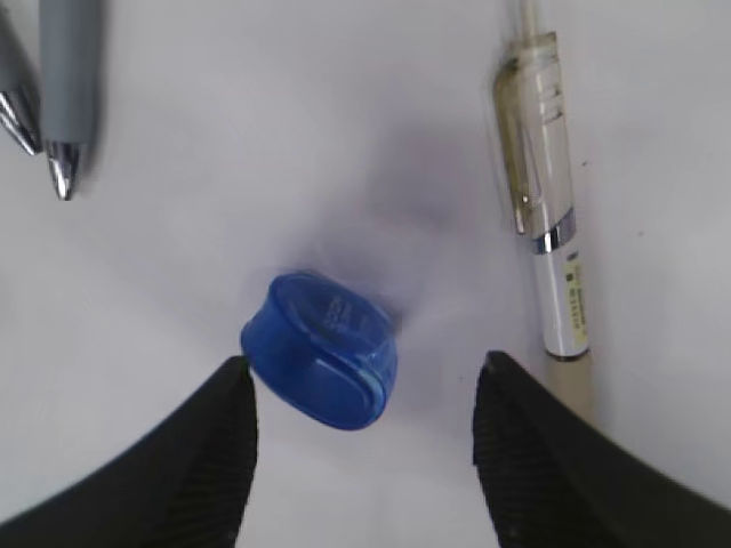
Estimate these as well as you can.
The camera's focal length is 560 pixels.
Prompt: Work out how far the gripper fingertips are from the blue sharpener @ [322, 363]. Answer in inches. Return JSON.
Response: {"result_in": 0.5}

